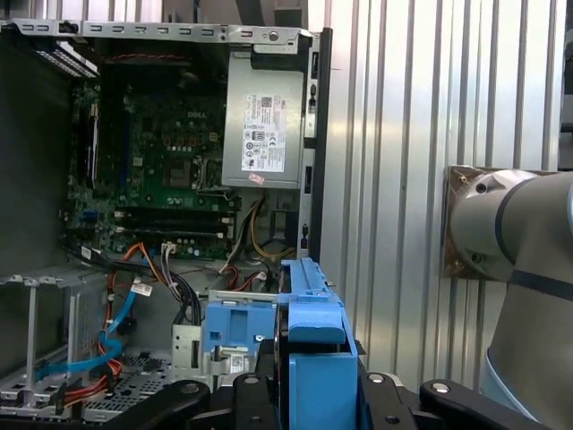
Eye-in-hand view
Question: What's the camera depth reading for the point at (15, 50)? Roughly is fine.
Answer: approx. 40 centimetres

Question: Guess how far the point at (197, 320) is from the lens. Roughly is fine.
Answer: approx. 42 centimetres

Question: please estimate depth for the point at (209, 342)
Roughly is fine.
Answer: approx. 35 centimetres

Question: Ranking the point at (416, 327) and the point at (269, 408) by distance from the camera, which comes out farther?
Answer: the point at (416, 327)

Question: Please tell me whether the point at (200, 317) or the point at (401, 318) is farther from the camera.
Answer: the point at (401, 318)

Question: If you stretched a string from the point at (197, 320) straight to the point at (209, 342), how long would it be? Roughly is fine.
Answer: approx. 8 centimetres

Question: I want to know how far the point at (15, 50) is from the point at (416, 327). Roughly is fine.
Answer: approx. 62 centimetres

